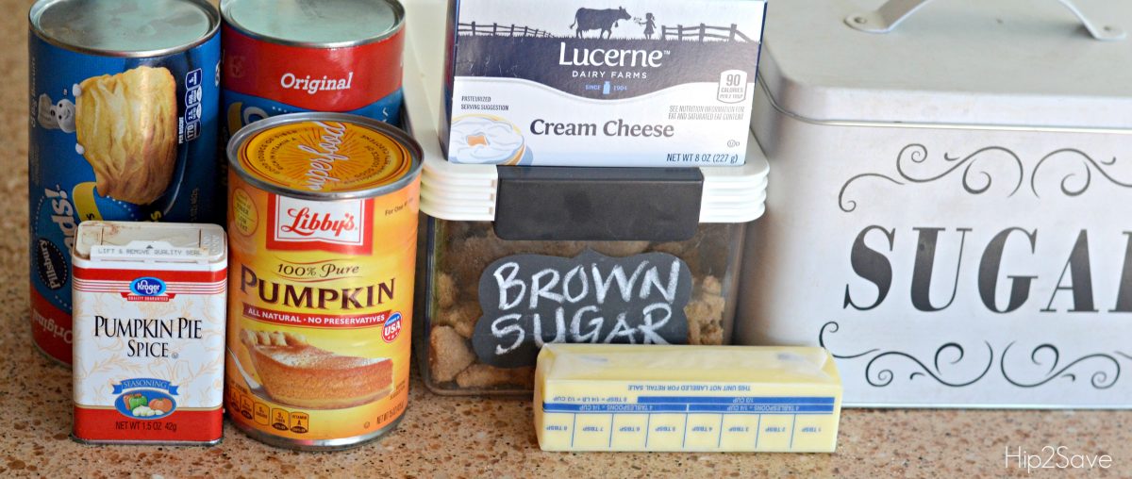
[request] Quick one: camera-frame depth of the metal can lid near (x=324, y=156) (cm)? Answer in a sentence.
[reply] The metal can lid near (x=324, y=156) sits about 77.0 centimeters away.
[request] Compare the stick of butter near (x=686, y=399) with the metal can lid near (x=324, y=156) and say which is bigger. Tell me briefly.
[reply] The stick of butter, in real size.
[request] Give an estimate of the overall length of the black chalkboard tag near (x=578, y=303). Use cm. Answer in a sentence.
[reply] My estimate is 8.7 centimeters.
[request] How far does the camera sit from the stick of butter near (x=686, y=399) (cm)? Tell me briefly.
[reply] 80.0 centimeters or so.
